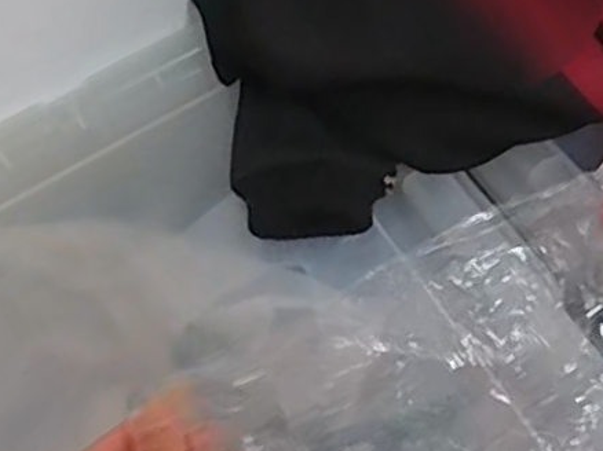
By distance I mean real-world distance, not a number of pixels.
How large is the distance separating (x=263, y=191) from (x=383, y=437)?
6.24 inches

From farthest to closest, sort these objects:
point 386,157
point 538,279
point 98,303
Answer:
point 98,303
point 386,157
point 538,279

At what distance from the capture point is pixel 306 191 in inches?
19.25

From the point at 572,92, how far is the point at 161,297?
0.28m

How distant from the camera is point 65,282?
570 millimetres

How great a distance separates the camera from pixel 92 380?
549 millimetres

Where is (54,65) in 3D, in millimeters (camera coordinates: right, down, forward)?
(-215, -142, 749)

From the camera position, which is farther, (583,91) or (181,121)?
(181,121)

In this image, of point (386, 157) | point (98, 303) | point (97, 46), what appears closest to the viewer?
point (386, 157)

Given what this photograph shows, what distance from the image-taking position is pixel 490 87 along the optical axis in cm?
47.0

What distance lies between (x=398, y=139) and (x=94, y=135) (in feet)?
0.72

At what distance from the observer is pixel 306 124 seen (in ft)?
1.67

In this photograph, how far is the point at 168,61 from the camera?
1.926 ft

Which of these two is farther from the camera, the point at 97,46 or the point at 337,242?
the point at 97,46

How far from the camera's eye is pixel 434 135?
49.1 centimetres

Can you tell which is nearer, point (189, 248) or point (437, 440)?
point (437, 440)

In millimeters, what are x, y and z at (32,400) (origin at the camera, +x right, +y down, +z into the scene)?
(-166, 108, 551)

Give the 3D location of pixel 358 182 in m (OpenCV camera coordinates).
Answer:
(0.034, -0.026, 0.488)

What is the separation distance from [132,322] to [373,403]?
182 mm

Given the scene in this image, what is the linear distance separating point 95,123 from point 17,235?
90 mm

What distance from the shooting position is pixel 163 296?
53.0cm

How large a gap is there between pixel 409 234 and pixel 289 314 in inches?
3.54

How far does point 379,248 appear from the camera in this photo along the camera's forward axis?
0.51 meters
